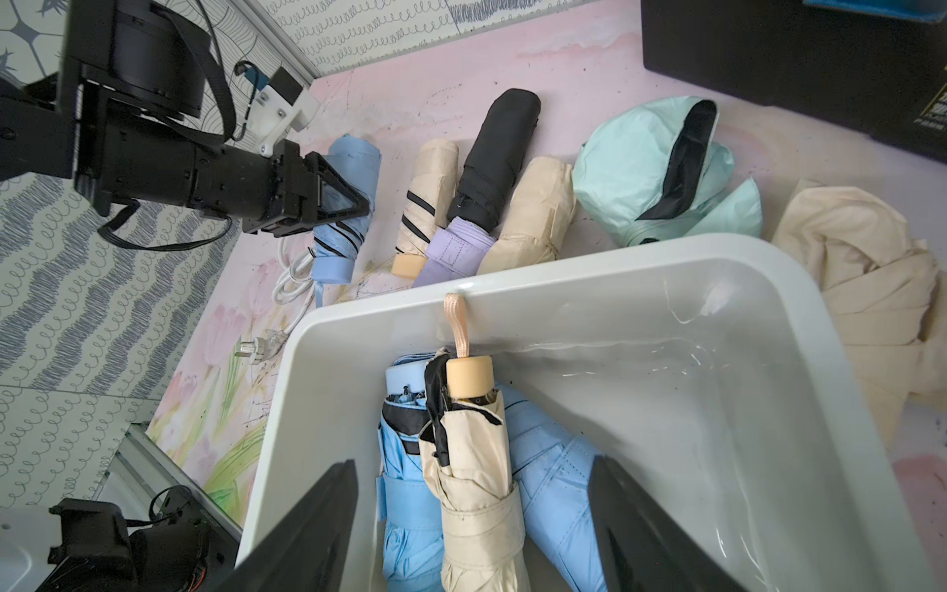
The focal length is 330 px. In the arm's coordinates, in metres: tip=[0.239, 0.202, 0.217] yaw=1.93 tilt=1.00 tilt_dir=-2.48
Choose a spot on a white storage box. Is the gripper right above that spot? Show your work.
White storage box: pixel (615, 255)
Spot straight below the gripper: (569, 474)
Offset right in the picture ≈ 0.051 m
Offset up in the picture ≈ 0.089 m
Picture right, in the arm's axes = (cos(yaw), sin(yaw)) = (cos(1.93), sin(1.93)) = (-0.352, 0.936)
Picture up, in the arm's axes = (-sin(yaw), cos(yaw)) = (-0.936, -0.352)
Move = offset right · picture right + offset up · picture up = 0.051 · (-0.352, 0.936) + 0.089 · (-0.936, -0.352) = (-0.101, 0.016) m
New position = tip + move = (0.239, 0.202) + (-0.101, 0.016) = (0.138, 0.218) m
Length of the move = √((-0.101)² + 0.016²) = 0.102 m
Lined up (within 0.02 m)? 0.102 ≥ 0.02, so no
